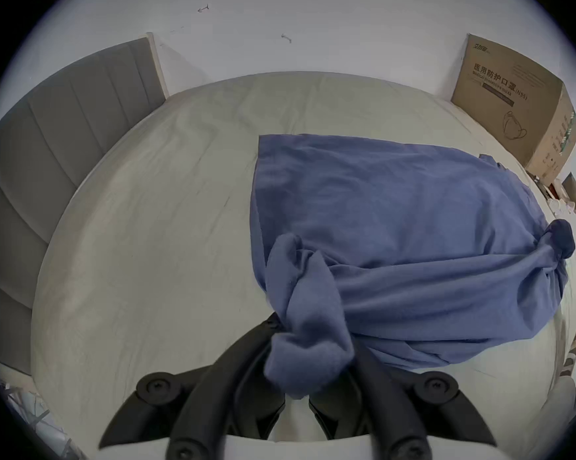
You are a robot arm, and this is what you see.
- whats closer to the camera the spot at x=182, y=347 or the spot at x=385, y=151
- In this photo, of the spot at x=182, y=347 and the spot at x=385, y=151, the one closer to the camera is the spot at x=182, y=347.
- Could you figure out which of the spot at x=184, y=132 and the spot at x=145, y=294 is farther away?
- Of the spot at x=184, y=132 and the spot at x=145, y=294, the camera is farther from the spot at x=184, y=132.
- Between the spot at x=193, y=143 and the spot at x=313, y=149, what's closest to the camera?
- Of the two, the spot at x=193, y=143 and the spot at x=313, y=149, the one nearest the camera is the spot at x=313, y=149.
- Need depth of the spot at x=223, y=277 from the camera. Use millimeters.
- The spot at x=223, y=277 lies at roughly 139mm from the camera.
- If you measured straight from the spot at x=313, y=149 to the spot at x=385, y=151 with a ruler, what would you get? Use millimeters.
- The distance separating the spot at x=313, y=149 and the spot at x=385, y=151 is roughly 104mm.
- Checking: how far is the spot at x=184, y=132 from the spot at x=223, y=277? Use millimeters.
- The spot at x=184, y=132 and the spot at x=223, y=277 sit about 323mm from each other.
